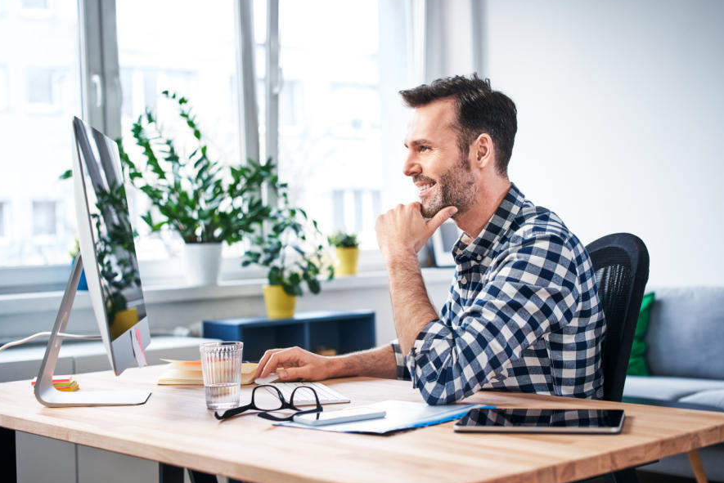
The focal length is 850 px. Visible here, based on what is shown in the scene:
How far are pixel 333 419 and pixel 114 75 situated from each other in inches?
110

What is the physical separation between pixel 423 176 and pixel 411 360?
1.95 ft

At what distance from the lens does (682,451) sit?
1.16 meters

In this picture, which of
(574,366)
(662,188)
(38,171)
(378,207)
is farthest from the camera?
(378,207)

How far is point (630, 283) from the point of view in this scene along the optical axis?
165 centimetres

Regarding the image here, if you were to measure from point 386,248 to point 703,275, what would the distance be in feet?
8.83

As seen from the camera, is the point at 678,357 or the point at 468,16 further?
the point at 468,16

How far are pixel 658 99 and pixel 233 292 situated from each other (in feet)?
7.39

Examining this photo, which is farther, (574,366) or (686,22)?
(686,22)

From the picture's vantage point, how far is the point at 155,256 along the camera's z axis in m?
3.86

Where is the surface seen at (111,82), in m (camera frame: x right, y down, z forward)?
(-1.08, -0.69, 3.66)

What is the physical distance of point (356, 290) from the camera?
437 centimetres

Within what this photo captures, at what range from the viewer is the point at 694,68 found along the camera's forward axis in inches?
158

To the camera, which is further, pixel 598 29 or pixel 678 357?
pixel 598 29

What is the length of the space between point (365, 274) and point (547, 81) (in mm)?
1439

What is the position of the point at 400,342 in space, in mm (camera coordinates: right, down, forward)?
(70, 183, 1536)

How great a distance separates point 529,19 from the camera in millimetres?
4675

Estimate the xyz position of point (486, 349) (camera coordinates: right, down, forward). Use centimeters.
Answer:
(21, 18, 141)

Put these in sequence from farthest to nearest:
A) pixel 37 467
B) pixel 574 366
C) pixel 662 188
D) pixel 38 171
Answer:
pixel 662 188 → pixel 38 171 → pixel 37 467 → pixel 574 366

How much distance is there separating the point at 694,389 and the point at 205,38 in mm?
2710

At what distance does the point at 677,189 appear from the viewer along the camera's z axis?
405cm

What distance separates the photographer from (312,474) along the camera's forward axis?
958 millimetres

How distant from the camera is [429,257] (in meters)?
5.00
